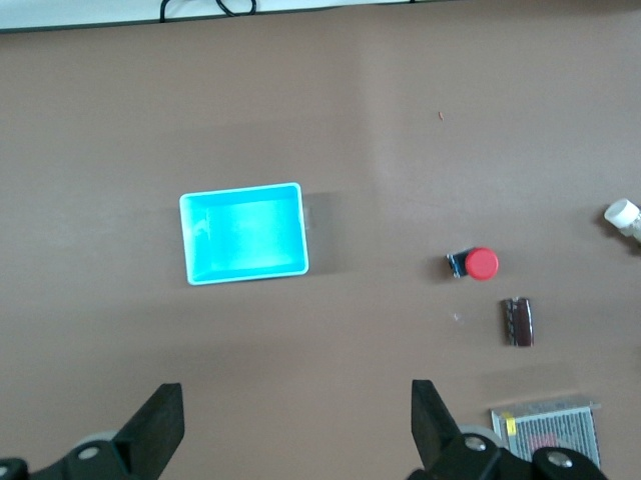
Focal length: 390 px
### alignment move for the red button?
Right: 19.4 centimeters, up: 1.6 centimeters.

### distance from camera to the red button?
About 44.9 centimeters.

